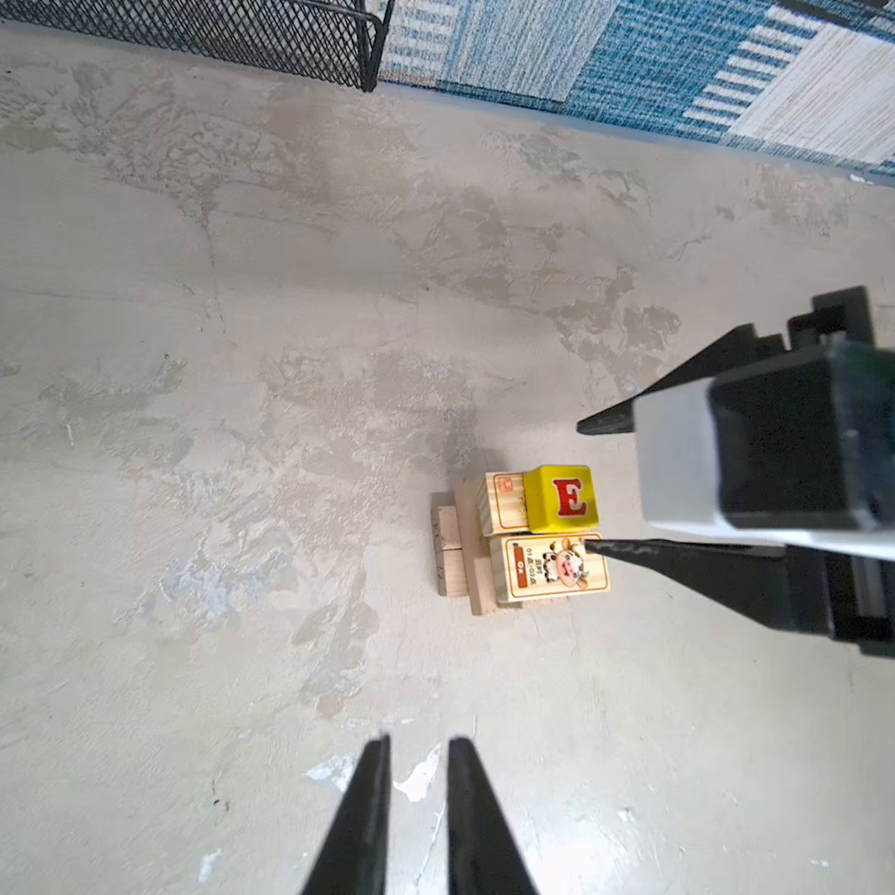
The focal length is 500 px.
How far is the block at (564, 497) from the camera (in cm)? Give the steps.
Actual span ≈ 3.4 cm
Edges: (524, 501), (594, 495)
Span in the image = √((594 − 524)² + (501 − 495)²) = 70 px
Depth = focal length × actual span / span in the image = 500 × 3.4 / 70 = 24.3 cm
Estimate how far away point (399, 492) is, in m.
0.317
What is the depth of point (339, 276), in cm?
34.9
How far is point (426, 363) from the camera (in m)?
0.349
